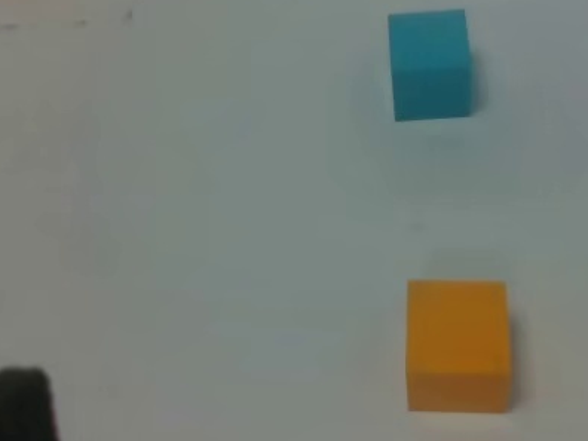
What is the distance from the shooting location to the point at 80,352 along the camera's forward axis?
0.399m

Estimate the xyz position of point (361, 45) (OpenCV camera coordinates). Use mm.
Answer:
(38, -98, 502)

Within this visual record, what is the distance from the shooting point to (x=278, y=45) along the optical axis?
1.662 ft

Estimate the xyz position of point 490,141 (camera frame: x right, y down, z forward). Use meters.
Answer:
(0.100, -0.040, 0.453)

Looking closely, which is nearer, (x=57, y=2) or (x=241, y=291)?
(x=241, y=291)

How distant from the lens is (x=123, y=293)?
416mm

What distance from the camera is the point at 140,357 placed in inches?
15.57

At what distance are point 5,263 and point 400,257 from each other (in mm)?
182

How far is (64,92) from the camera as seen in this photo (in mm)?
494

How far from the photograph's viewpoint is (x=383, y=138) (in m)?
0.459

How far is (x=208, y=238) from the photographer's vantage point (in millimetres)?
430

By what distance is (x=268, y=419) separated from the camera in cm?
37.4

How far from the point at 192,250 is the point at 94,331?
2.23 inches

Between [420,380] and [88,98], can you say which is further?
[88,98]

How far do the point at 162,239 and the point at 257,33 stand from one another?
0.485 ft

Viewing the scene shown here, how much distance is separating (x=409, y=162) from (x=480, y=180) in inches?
1.44

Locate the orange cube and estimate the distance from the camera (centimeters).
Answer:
(458, 345), 34.7 centimeters
